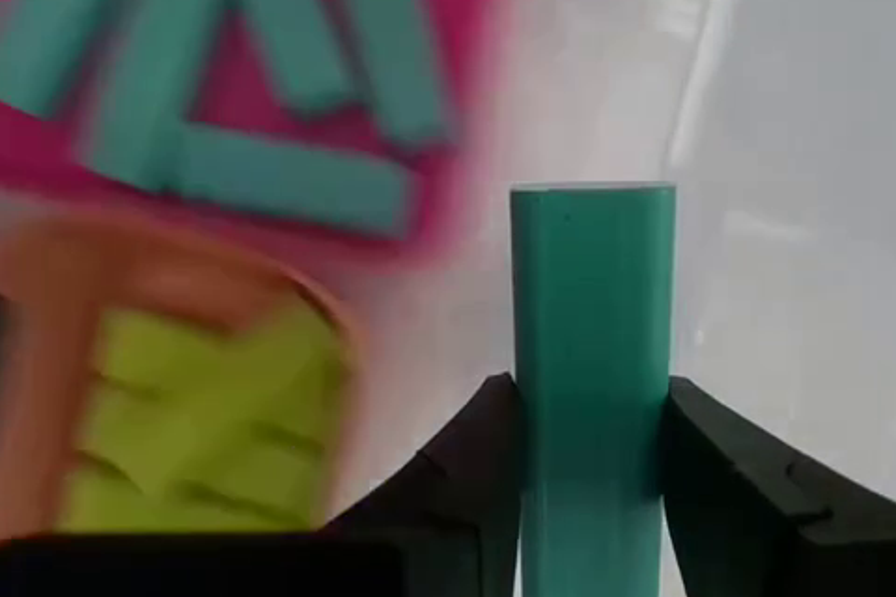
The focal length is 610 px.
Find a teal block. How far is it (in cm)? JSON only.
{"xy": [590, 243], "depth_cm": 8.6}
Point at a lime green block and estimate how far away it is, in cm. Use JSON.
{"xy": [155, 351], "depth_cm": 19.8}
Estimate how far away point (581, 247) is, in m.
0.086
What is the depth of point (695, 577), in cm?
8.2
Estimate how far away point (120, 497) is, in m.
0.199
